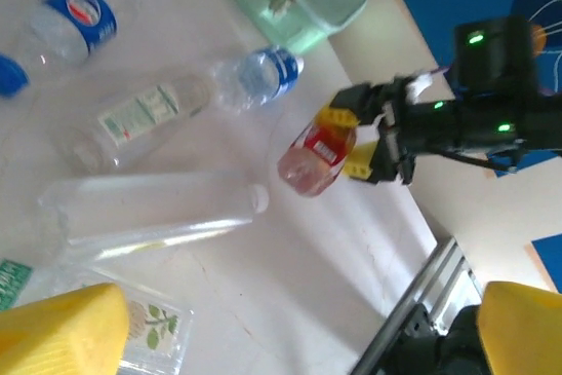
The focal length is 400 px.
[request] If air were blown at the label @ 75,0 from the outside inward toward the photo's middle, which way would the label @ 75,0 be pushed, right or left?
A. right
B. left
[reply] A
[request] Coming at the label @ 75,0 from the side opposite the gripper: is that from the left or right in the image?
A. left
B. right
[reply] A
